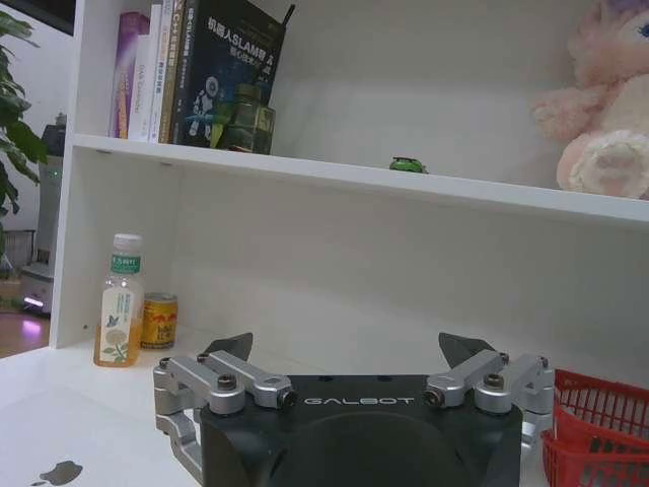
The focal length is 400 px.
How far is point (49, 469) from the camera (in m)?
0.371
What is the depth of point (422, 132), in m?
0.637
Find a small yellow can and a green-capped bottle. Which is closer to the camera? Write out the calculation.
Small yellow can: pixel (158, 321), depth: about 67.8 cm
Green-capped bottle: pixel (118, 300), depth: about 59.3 cm
Comparison: 59.3 < 67.8
Closer: green-capped bottle
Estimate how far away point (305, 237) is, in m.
0.724
